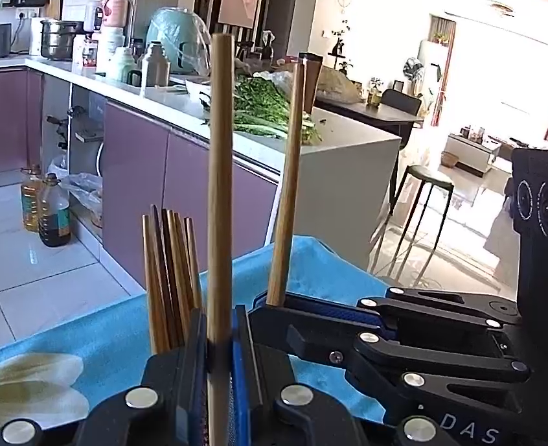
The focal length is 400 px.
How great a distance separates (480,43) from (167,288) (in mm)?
6069

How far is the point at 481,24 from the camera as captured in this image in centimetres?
464.1

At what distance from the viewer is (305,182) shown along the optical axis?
0.894m

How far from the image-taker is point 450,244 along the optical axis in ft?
9.767

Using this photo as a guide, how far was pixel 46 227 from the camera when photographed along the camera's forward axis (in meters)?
1.623

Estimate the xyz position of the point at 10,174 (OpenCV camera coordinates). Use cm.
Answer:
(-158.7, -29.9, 203.3)

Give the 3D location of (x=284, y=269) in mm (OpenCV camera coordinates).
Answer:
(4, 18, 155)

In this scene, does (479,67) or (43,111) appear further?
(479,67)

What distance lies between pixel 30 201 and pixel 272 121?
135.7cm

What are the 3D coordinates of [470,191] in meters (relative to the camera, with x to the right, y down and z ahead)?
(2.215, -0.336, 4.079)

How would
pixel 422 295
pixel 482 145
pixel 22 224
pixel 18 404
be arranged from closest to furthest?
1. pixel 422 295
2. pixel 18 404
3. pixel 22 224
4. pixel 482 145

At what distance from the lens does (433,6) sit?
507.6 cm

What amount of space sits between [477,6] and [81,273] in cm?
579.3

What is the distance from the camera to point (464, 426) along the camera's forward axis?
0.096 meters

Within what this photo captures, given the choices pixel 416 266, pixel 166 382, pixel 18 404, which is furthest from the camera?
pixel 416 266

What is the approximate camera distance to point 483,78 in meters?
4.874

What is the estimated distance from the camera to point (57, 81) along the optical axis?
1.616m

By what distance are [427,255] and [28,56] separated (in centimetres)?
289.2

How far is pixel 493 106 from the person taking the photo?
190.79 inches

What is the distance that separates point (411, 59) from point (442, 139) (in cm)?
138.8

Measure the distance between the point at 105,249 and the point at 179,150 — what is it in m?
0.755

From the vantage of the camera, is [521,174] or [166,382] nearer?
[166,382]

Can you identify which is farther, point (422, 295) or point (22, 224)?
point (22, 224)
